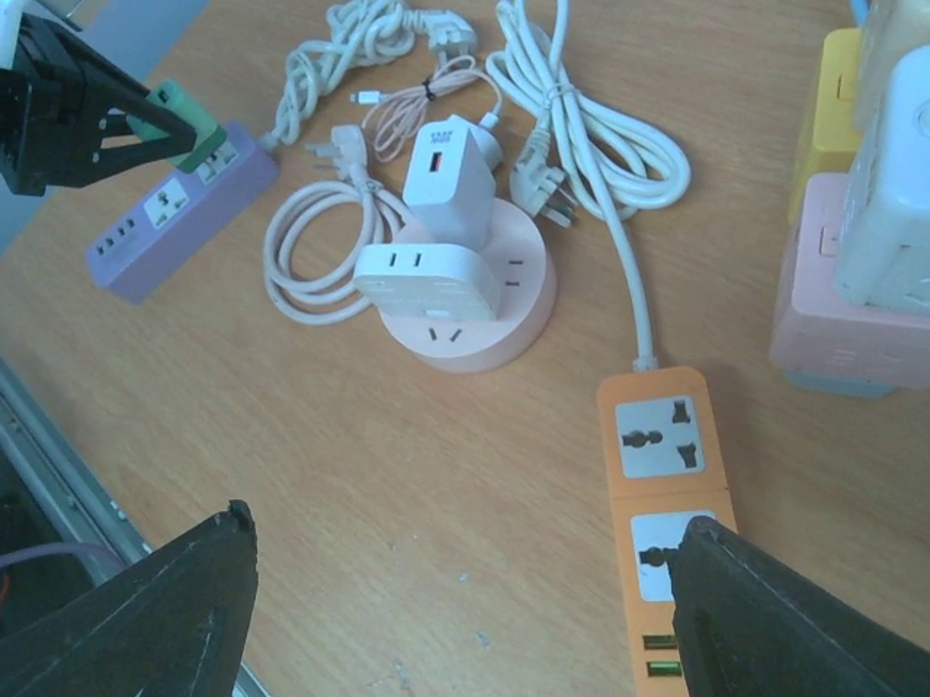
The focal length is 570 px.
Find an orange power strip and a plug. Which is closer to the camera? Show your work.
Orange power strip: pixel (666, 478), depth ~ 24.3 cm
Plug: pixel (541, 192), depth ~ 31.4 cm
Comparison: 24.3 < 31.4
Closer to the camera: orange power strip
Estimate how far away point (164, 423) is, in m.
0.388
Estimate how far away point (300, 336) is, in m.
0.375
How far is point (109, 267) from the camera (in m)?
0.419
